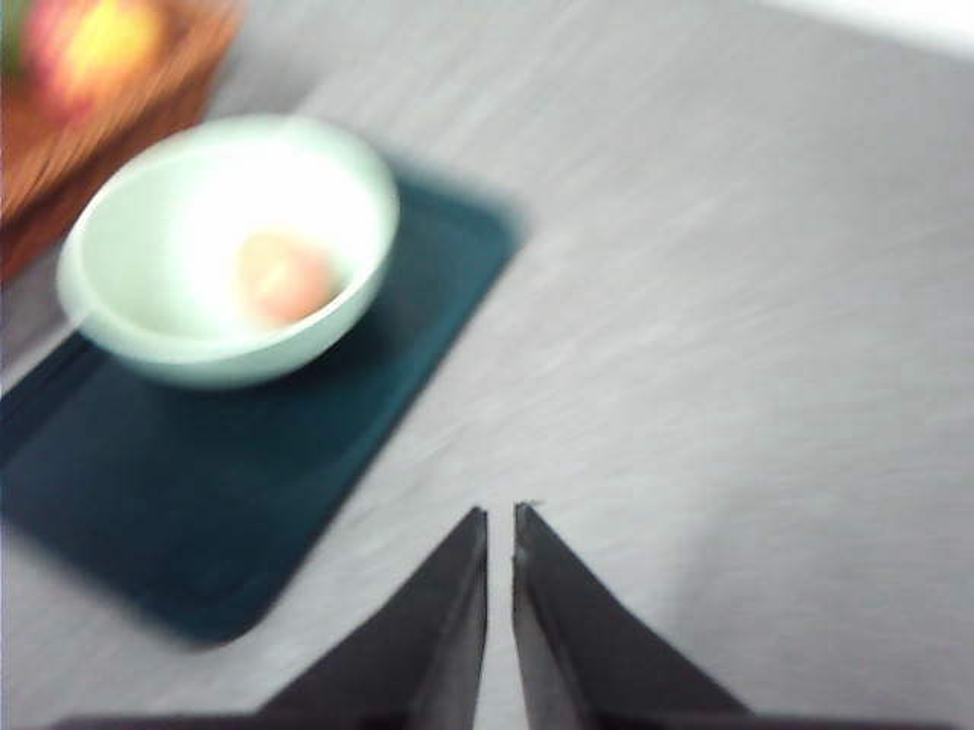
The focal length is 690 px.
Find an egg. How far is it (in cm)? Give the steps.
Position in the image: (285, 277)
Opposite edges: (238, 277), (335, 277)
Span in the image = 335 - 238 = 97 px
Real span ~ 4.3 cm
Depth = focal length * real span / span in the image = 690 * 4.3 / 97 = 30.6 cm
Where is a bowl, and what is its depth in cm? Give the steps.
Position in the image: (146, 265)
Opposite edges: (119, 170), (352, 325)
Span in the image = sqrt((352 - 119)**2 + (325 - 170)**2) = 280 px
Real span ~ 13.1 cm
Depth = focal length * real span / span in the image = 690 * 13.1 / 280 = 32.3 cm
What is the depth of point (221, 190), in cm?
34.3
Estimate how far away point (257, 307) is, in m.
0.313
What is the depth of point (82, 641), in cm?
26.1
